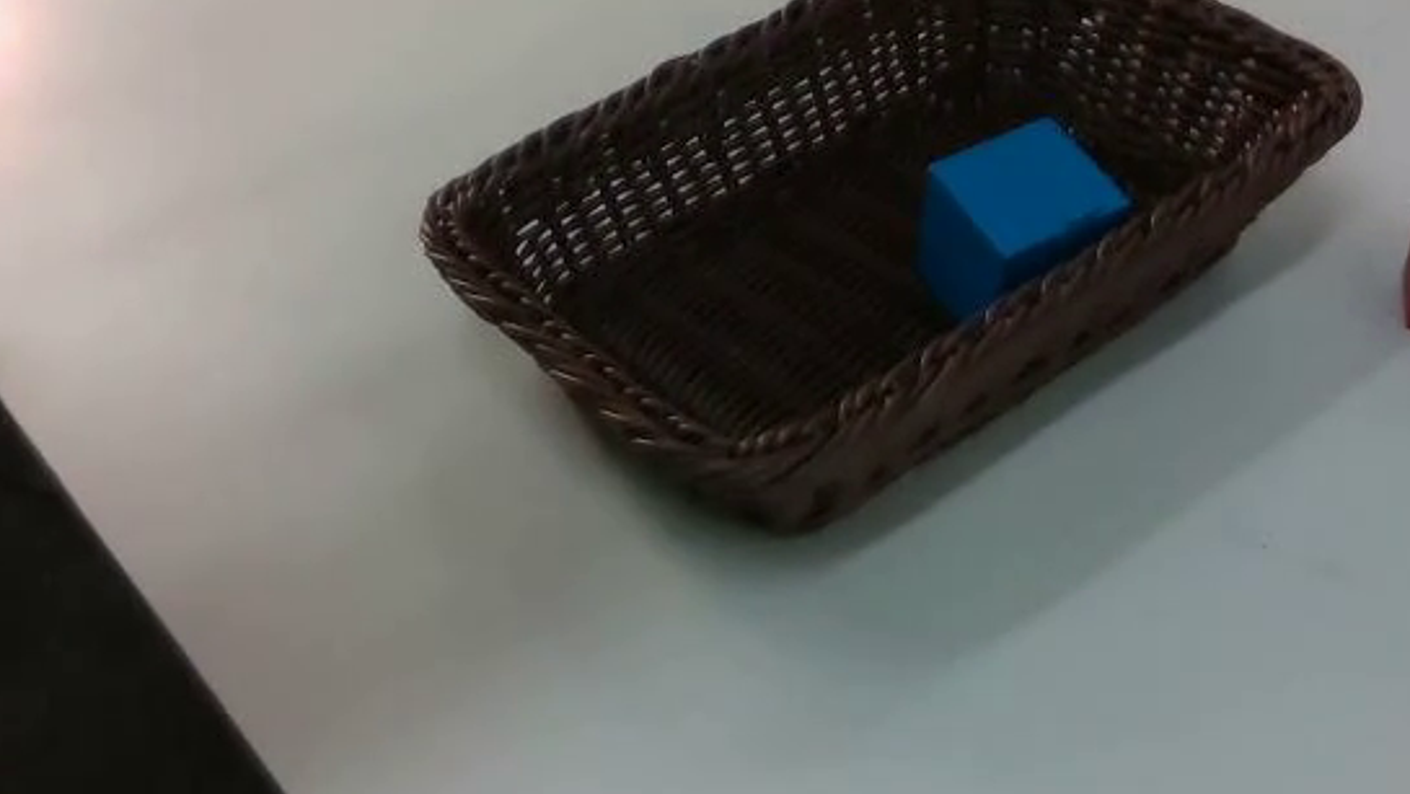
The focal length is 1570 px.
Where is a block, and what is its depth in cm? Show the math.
Pixel: (1018, 205)
Opposite edges: (918, 265), (1087, 154)
Size in pixels = √((1087 − 918)² + (265 − 154)²) = 202 px
Actual size ≈ 6.8 cm
Distance = focal length × actual size ÷ size in pixels = 1570 × 6.8 ÷ 202 = 52.9 cm
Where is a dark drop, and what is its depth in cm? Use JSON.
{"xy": [76, 743], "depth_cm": 144.9}
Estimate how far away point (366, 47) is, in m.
0.719
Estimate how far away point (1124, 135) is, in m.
0.616
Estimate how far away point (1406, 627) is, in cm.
47.8
